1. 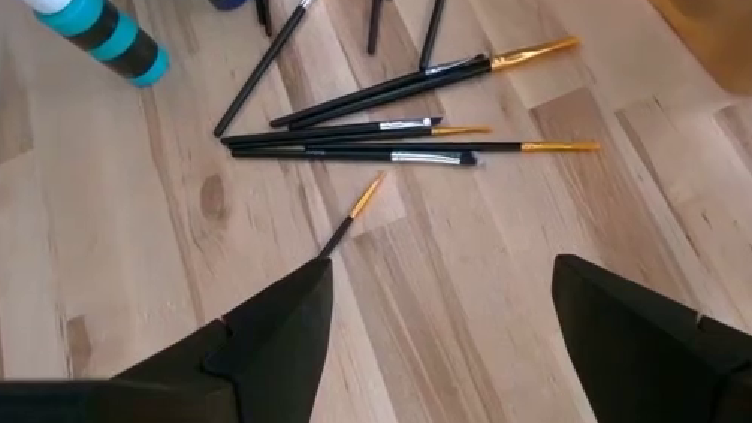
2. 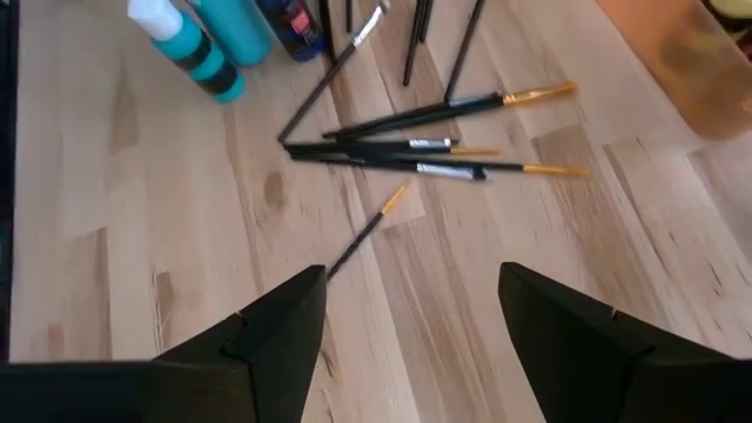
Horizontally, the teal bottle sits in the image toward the left.
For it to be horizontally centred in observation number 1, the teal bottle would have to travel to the right.
